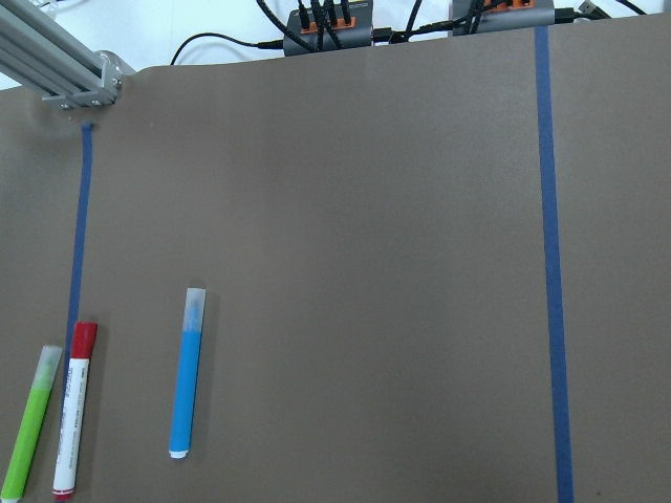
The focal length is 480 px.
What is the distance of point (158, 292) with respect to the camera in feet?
1.363

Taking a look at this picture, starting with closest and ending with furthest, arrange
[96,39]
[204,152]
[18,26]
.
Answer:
[18,26], [204,152], [96,39]

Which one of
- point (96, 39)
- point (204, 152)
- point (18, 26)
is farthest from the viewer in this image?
point (96, 39)

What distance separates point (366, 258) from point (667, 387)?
224mm

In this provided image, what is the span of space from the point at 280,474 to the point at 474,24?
41.7 centimetres

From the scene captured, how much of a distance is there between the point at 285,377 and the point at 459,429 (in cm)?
13.5

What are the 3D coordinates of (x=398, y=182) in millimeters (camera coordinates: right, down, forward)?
(50, -53, 386)

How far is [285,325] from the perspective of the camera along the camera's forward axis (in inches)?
15.22

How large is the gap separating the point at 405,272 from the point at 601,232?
0.470ft

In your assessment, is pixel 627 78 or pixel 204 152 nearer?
pixel 627 78

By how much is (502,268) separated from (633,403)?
0.123 m

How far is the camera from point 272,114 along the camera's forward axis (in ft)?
1.378

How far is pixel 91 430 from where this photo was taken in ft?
1.339

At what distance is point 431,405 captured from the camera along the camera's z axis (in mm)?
353

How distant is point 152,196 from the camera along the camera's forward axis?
43.2cm

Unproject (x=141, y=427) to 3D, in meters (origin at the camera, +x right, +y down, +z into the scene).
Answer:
(-0.161, 0.147, 0.399)

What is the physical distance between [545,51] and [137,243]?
1.228ft

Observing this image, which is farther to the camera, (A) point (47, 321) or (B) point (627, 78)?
(A) point (47, 321)

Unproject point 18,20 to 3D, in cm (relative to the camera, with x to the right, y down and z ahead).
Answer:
(-22.7, -16.4, 34.4)

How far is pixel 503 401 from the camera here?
0.343m

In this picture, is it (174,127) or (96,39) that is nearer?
(174,127)

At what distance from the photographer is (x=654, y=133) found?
1.152 ft

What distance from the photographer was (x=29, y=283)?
445 millimetres
